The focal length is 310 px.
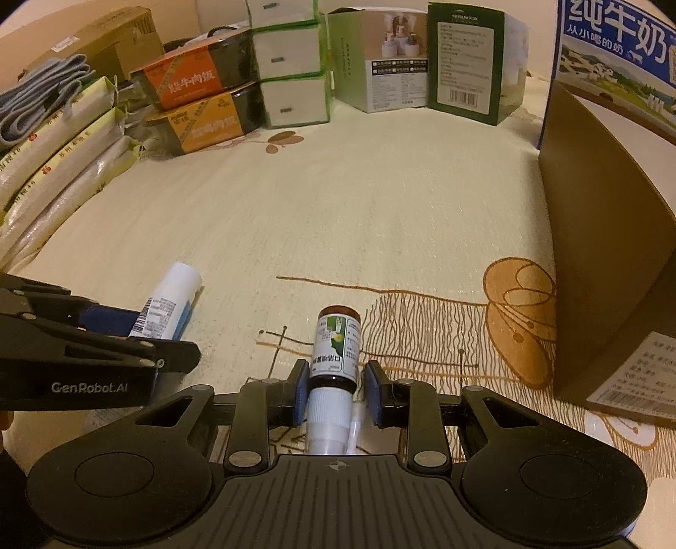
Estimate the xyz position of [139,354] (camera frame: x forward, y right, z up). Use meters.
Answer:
(0.123, -0.091, -0.028)

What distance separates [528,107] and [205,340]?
737 millimetres

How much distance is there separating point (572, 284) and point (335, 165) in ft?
0.869

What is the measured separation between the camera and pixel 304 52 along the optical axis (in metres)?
0.347

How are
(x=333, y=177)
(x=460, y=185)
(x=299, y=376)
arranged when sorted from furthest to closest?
(x=333, y=177) → (x=460, y=185) → (x=299, y=376)

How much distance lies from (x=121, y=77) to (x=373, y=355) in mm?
753

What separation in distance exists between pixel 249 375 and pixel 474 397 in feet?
0.413

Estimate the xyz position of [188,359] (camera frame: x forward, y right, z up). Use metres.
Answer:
(0.162, -0.084, -0.037)

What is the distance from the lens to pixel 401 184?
294mm

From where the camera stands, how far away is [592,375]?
0.113 meters

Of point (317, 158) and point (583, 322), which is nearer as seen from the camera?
point (583, 322)

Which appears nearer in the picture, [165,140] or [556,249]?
[556,249]

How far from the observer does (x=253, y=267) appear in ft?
0.756

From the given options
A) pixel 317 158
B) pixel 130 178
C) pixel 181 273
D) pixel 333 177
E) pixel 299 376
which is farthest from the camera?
pixel 130 178

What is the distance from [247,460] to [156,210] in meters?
0.346

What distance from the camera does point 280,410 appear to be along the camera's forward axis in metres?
0.092

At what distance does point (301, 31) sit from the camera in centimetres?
31.9

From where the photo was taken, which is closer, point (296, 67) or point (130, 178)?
point (296, 67)

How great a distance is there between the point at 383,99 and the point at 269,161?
0.780 feet

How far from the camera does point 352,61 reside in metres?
0.414

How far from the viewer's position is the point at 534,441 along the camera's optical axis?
5.6cm

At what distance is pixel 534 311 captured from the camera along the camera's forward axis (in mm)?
182

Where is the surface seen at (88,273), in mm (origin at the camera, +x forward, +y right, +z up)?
(255, -260, 21)
